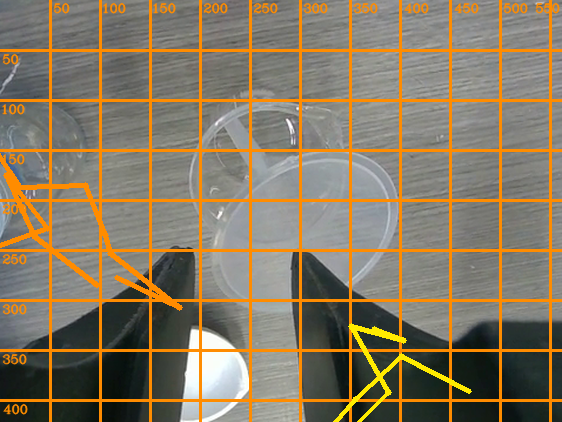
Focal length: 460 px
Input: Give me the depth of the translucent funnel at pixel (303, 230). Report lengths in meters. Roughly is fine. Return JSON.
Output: {"result_m": 0.15}
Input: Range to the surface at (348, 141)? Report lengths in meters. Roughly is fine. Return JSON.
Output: {"result_m": 0.24}
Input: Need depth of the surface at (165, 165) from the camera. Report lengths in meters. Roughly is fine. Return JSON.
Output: {"result_m": 0.23}
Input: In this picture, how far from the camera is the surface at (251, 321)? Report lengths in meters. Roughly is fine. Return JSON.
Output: {"result_m": 0.27}
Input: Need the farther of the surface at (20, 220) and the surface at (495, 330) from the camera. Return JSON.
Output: {"result": "surface at (20, 220)"}
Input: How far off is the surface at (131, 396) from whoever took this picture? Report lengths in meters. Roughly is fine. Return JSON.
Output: {"result_m": 0.06}
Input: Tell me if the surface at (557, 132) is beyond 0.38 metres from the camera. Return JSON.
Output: {"result": false}
